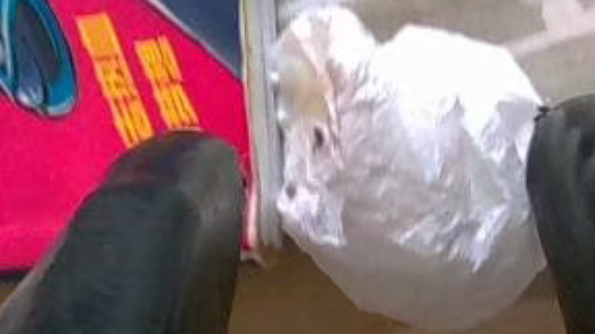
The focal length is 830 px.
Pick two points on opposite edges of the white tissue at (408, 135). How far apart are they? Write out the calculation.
Physical span ≈ 4.4 cm
Edge pixels: (407, 28), (411, 323)
Span in pixels = √((411 − 407)² + (323 − 28)²) = 295 px
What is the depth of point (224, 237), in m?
0.093
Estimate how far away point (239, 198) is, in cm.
10.5
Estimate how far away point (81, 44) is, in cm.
12.8
